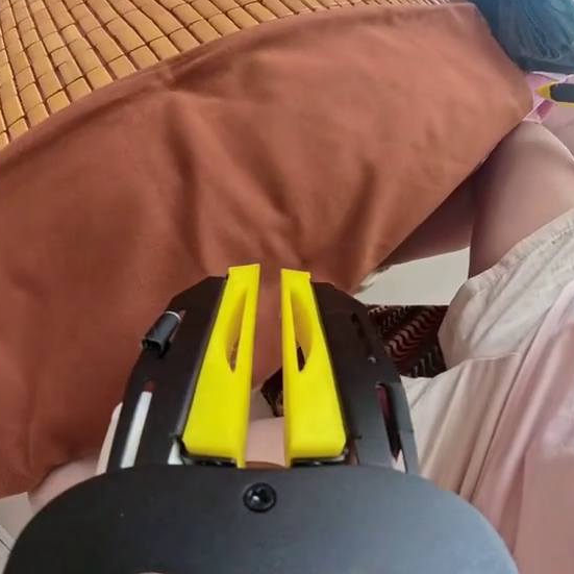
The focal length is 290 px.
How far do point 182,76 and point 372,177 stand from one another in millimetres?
225

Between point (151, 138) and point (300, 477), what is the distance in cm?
28.3

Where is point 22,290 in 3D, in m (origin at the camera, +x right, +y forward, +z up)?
(-0.237, 0.198, -0.007)

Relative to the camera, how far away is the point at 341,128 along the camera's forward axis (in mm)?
276

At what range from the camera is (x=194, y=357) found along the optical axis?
3.15 inches

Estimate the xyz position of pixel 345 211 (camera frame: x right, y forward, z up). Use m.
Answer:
(0.058, 0.281, 0.074)

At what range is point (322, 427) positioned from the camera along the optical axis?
67 mm

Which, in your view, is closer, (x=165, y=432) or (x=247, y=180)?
(x=165, y=432)

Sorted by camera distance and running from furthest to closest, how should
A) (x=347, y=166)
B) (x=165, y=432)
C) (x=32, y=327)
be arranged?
1. (x=347, y=166)
2. (x=32, y=327)
3. (x=165, y=432)

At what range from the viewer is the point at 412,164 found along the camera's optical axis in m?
0.298

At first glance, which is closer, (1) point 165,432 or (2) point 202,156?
(1) point 165,432

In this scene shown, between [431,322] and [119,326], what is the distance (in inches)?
19.18

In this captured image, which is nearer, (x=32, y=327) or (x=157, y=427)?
(x=157, y=427)

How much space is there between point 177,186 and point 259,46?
0.190m

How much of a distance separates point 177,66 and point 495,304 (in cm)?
42.8

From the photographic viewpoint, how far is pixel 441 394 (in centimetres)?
25.6

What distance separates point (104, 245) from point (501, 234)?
468 millimetres

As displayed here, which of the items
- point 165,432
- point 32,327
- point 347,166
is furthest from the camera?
point 347,166

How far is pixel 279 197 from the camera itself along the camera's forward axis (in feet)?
0.870

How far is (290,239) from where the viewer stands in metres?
0.271

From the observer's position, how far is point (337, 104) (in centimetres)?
27.4

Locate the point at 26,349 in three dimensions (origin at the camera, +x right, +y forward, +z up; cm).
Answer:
(-23.1, 19.5, -6.0)

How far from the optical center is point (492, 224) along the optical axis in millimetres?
360
